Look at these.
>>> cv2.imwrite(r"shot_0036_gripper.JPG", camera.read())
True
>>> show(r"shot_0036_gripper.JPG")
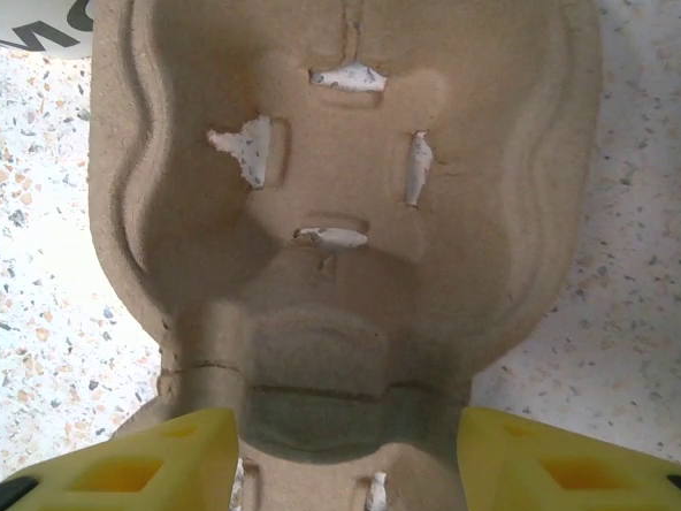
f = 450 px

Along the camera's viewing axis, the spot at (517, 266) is 9.6 centimetres out.
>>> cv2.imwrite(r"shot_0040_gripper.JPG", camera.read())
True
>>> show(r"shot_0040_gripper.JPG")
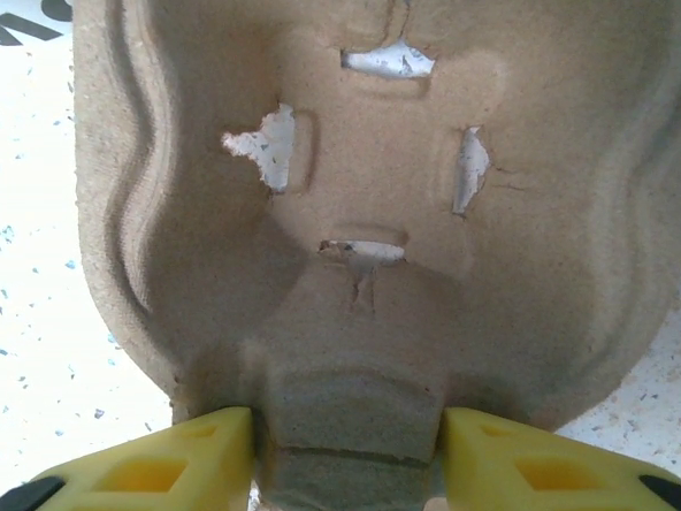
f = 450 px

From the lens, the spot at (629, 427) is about 12.6 centimetres away.
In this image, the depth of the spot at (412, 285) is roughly 10.9 centimetres.
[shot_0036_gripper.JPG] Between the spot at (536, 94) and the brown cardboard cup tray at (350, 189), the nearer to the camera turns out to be the spot at (536, 94).
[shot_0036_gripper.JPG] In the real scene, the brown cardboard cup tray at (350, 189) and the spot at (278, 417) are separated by 6.8 centimetres, point to point.
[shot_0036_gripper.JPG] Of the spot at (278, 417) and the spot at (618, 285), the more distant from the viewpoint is the spot at (618, 285).
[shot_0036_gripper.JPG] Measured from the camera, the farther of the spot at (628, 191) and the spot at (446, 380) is the spot at (628, 191).
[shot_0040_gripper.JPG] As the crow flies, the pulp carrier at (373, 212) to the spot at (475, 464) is 6.5 centimetres.
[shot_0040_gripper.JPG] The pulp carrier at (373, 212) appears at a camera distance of 11.6 centimetres.
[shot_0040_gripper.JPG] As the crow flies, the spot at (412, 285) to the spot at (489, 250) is 2.0 centimetres.
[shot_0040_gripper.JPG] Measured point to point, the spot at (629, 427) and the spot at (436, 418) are 8.1 centimetres apart.
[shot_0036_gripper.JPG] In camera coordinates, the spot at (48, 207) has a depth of 13.7 centimetres.
